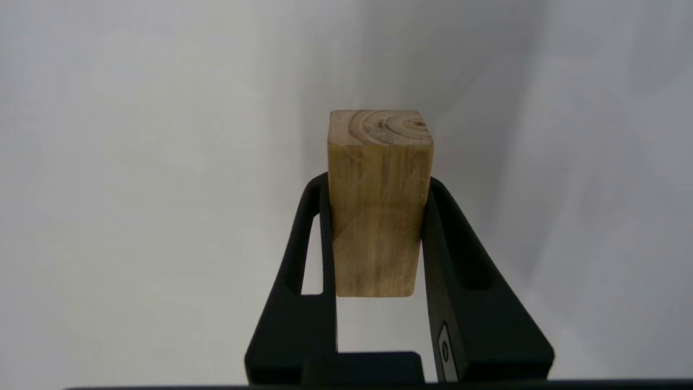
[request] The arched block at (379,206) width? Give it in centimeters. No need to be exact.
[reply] Something like 3 cm.
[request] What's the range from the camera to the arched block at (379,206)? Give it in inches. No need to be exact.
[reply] 4 in or so.
